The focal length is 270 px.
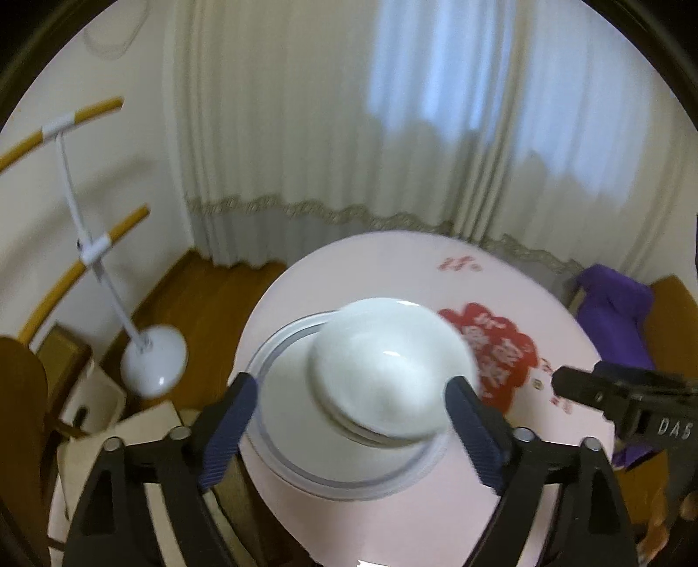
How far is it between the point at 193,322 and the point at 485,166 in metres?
1.604

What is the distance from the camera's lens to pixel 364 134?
89.8cm

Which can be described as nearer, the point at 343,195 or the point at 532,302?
the point at 532,302

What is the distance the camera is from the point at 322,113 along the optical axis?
85.2 cm

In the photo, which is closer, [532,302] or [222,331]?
[532,302]

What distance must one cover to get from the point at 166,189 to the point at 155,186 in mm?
86

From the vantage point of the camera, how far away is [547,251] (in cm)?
105.7

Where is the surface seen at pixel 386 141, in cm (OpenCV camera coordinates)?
(15.0, -61.7, 90.1)

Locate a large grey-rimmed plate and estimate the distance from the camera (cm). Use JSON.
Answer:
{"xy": [283, 419], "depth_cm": 30.9}

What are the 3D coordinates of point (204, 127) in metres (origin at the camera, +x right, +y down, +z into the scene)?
(-0.633, -0.775, 0.891)

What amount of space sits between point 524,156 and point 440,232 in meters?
0.528

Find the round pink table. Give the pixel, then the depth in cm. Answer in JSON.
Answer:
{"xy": [392, 279], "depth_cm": 53.7}

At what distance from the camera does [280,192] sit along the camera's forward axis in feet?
3.726

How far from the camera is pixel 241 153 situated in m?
1.006

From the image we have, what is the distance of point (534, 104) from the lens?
2.045 ft

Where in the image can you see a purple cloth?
(610, 305)

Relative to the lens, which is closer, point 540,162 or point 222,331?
point 540,162

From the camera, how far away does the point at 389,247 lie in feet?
2.033

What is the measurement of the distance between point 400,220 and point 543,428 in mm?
1003

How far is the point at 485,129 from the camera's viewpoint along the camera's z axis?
29.42 inches
